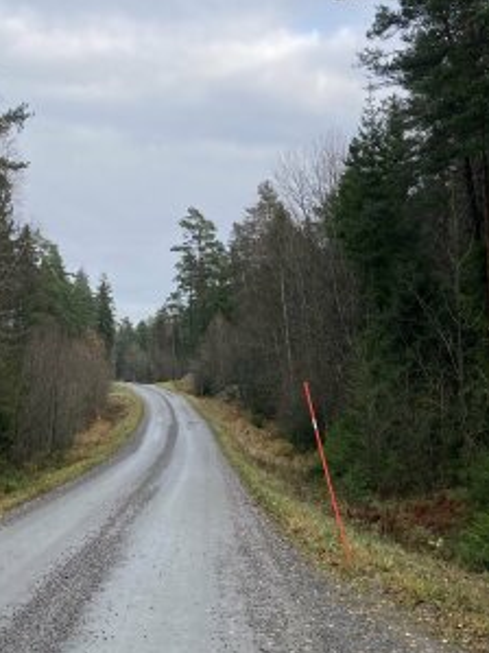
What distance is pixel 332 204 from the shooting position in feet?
113

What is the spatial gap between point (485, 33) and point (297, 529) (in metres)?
11.0

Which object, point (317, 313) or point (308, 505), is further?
point (317, 313)

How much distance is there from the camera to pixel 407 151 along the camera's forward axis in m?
24.1

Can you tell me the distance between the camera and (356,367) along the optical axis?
25.7 m

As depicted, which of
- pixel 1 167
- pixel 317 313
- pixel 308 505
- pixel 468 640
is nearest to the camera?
pixel 468 640

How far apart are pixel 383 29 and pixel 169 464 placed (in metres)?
15.7

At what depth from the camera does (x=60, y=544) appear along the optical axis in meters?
13.3

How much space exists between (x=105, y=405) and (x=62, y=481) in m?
37.0

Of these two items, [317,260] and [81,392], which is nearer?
[317,260]

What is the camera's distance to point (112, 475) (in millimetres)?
26507

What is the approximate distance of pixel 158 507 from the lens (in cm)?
1838

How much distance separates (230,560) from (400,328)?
1675 cm

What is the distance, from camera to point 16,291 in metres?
30.7

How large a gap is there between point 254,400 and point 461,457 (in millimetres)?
32522

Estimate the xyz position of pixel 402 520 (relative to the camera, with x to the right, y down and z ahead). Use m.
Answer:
(3.23, 4.00, 19.52)

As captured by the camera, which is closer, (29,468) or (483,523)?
(483,523)

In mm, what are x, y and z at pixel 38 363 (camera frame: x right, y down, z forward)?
(-8194, 1460, 35076)

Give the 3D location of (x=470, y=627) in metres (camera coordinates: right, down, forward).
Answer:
(2.07, 2.77, 8.87)

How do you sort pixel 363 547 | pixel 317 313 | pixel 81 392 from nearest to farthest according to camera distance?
pixel 363 547, pixel 317 313, pixel 81 392

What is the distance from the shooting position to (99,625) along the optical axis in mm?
8328

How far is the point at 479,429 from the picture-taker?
68.8 ft

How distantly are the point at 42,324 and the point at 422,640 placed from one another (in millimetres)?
37192
